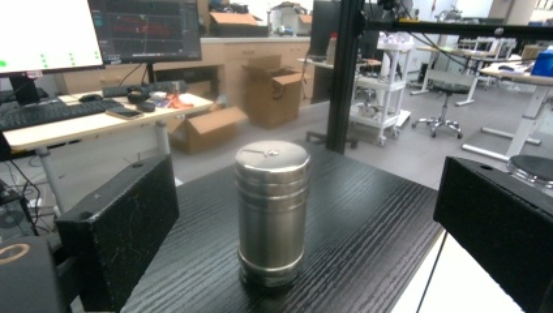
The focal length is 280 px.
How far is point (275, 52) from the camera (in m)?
2.934
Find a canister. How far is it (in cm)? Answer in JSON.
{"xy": [273, 213], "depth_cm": 14.5}
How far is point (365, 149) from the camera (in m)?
2.489
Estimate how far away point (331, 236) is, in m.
0.212
